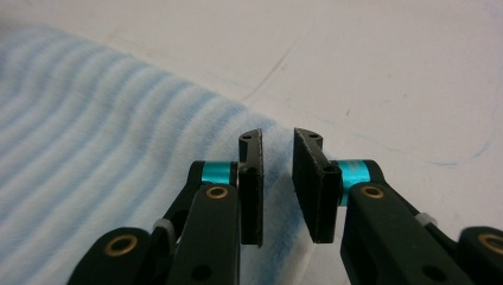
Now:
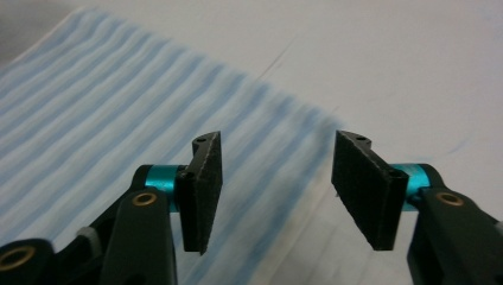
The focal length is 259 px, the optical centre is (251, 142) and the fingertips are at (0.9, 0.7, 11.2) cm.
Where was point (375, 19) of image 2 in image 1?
[378, 18]
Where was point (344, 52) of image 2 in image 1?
[350, 53]
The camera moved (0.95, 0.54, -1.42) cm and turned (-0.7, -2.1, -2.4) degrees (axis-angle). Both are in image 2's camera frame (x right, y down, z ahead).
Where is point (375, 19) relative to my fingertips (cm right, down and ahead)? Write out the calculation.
In image 1: (378, 18)
Lens distortion: small
Without the rotation = (378, 18) rotated by (0.7, 2.1, 2.4) degrees = (396, 17)
Shift in x = 396 - 375 = 21 px
Pixels from centre = 396 - 251 = 145 px
Depth = (focal length · move right - pixels from centre · move ahead) / shift = (259 · 0.95 - 145 · (-1.42)) / 21 = (246.05 - (-205.9)) / 21 = 451.95 / 21 = 21.5 cm
Right of the camera = (x - centre x) · depth / focal length = (375 - 251) · 21.5 / 259 = 10.3 cm
Down from the camera = (y - centre y) · depth / focal length = (19 - 142) · 21.5 / 259 = -10.2 cm
Offset = (right, down, depth) - fingertips = (10.3, -10.2, 21.5) - (0.9, 0.7, 11.2) = (9.4, -10.9, 10.3) cm
Between the fingers? no
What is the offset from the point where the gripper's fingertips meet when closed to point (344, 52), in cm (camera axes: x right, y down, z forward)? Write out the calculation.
In image 1: (350, 53)
Lens distortion: small
Without the rotation = (350, 53) rotated by (0.7, 2.1, 2.4) degrees = (365, 53)
Shift in x = 365 - 344 = 21 px
Pixels from centre = 365 - 251 = 114 px
Depth = (focal length · move right - pixels from centre · move ahead) / shift = (259 · 0.95 - 114 · (-1.42)) / 21 = (246.05 - (-161.88)) / 21 = 407.93 / 21 = 19.4 cm
Right of the camera = (x - centre x) · depth / focal length = (344 - 251) · 19.4 / 259 = 7.0 cm
Down from the camera = (y - centre y) · depth / focal length = (52 - 142) · 19.4 / 259 = -6.7 cm
Offset = (right, down, depth) - fingertips = (7.0, -6.7, 19.4) - (0.9, 0.7, 11.2) = (6.1, -7.4, 8.2) cm
Between the fingers? no
